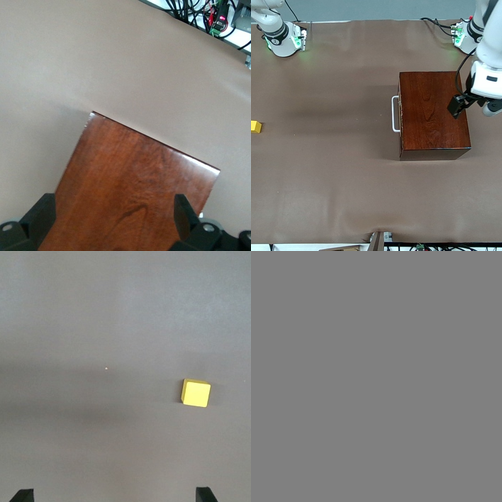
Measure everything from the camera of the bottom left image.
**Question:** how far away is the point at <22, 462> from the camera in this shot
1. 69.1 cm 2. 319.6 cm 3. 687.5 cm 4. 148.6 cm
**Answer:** 1. 69.1 cm

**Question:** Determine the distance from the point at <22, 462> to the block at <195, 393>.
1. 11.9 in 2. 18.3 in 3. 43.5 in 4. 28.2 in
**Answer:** 2. 18.3 in

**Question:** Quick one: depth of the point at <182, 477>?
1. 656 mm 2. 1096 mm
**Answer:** 1. 656 mm

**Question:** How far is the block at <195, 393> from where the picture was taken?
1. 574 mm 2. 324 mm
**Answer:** 1. 574 mm

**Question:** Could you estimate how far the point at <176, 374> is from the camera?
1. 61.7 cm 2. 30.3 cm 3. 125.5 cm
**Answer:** 1. 61.7 cm

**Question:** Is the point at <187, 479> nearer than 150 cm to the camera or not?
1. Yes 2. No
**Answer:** 1. Yes

